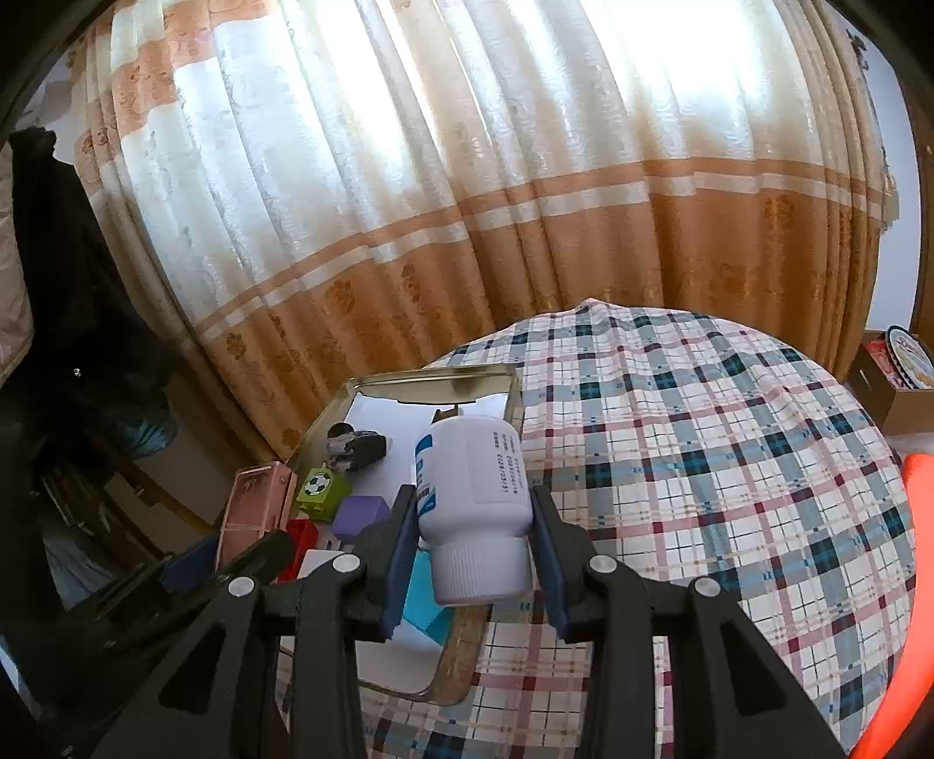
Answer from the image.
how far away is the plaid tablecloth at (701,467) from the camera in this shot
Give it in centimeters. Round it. roughly 24 cm
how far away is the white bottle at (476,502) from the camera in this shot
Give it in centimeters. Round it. roughly 9 cm
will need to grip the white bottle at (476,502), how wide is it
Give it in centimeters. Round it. roughly 3 cm
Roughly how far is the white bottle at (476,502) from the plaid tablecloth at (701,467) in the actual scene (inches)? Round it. roughly 9 in
